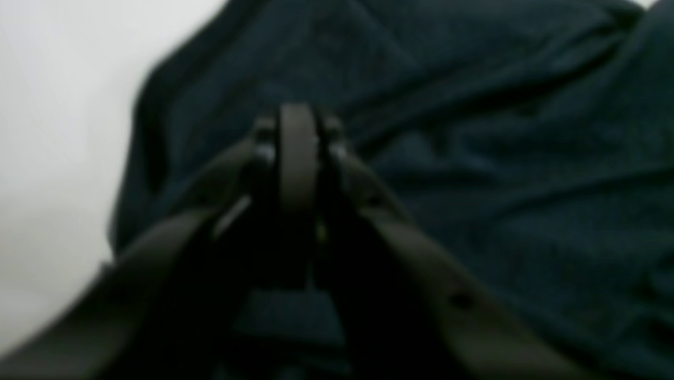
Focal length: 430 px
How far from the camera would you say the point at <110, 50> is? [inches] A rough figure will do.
6 inches.
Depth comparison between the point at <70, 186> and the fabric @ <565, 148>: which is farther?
The fabric @ <565, 148> is farther.
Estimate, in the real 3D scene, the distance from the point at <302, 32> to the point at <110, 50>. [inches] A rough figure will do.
I get 3 inches.
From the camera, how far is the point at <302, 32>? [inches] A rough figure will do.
That's 8 inches.
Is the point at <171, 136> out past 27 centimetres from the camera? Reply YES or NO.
NO.
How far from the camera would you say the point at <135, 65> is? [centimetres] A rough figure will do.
The depth is 16 centimetres.
